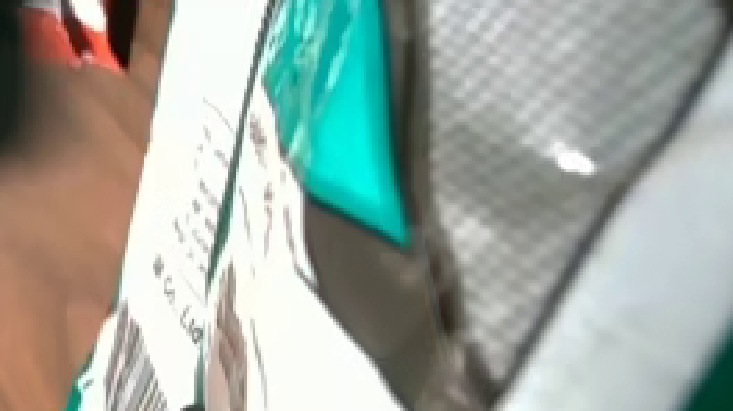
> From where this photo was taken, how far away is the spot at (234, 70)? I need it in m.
0.137 m
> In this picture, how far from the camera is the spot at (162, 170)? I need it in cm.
15.6 cm
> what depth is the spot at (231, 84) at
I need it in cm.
13.8 cm
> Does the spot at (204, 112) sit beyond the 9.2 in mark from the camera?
no
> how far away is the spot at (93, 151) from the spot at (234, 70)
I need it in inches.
2.0 in
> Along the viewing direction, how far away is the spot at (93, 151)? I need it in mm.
175 mm
